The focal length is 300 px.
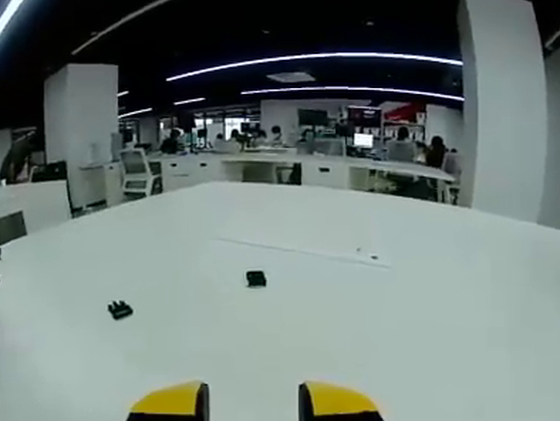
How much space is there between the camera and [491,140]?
219.6 centimetres

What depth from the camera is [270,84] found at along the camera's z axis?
5392 mm

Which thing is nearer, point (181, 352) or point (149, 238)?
point (181, 352)

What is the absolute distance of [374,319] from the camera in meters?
0.276

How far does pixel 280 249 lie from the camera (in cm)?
46.7

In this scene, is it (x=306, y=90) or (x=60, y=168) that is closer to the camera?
(x=60, y=168)

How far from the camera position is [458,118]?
4.646 meters

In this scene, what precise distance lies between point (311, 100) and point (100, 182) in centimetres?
408.8

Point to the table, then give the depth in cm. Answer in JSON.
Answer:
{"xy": [485, 344], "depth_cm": 22.2}

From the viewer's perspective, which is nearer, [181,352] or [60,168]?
[181,352]

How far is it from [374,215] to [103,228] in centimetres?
62.7

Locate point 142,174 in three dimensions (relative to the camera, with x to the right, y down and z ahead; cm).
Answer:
(-152.7, -45.2, 313.7)

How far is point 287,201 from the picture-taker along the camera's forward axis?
0.813 metres

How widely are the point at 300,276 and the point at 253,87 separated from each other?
567.6 cm

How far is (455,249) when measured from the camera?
503 mm

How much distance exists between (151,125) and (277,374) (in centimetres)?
623.9

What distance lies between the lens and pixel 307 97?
5.589 meters

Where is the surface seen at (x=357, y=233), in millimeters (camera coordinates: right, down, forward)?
(146, 41, 554)
